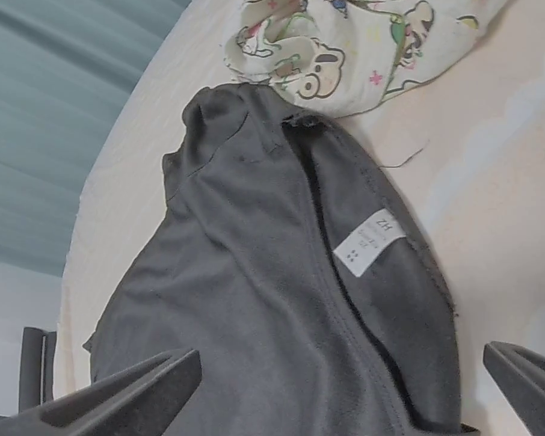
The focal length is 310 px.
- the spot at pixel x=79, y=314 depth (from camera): 726 mm.
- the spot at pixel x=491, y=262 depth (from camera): 105 mm.
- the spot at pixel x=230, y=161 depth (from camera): 278 mm.
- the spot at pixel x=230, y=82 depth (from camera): 364 mm.
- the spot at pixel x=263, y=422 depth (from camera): 173 mm.
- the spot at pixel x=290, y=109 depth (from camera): 191 mm.
